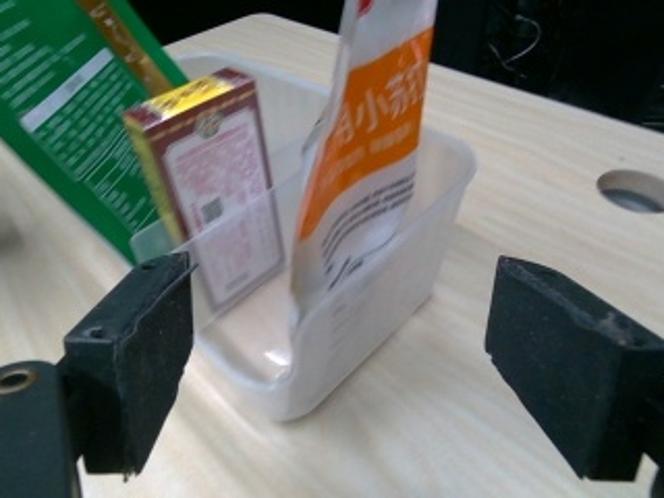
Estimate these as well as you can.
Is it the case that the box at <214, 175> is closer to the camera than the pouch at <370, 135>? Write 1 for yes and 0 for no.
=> 0
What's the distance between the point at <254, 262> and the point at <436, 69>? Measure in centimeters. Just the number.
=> 33.5
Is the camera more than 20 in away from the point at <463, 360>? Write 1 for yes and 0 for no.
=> 0
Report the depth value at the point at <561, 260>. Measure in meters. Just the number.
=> 0.286
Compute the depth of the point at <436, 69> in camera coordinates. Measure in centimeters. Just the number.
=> 48.5
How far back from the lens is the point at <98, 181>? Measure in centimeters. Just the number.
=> 22.0
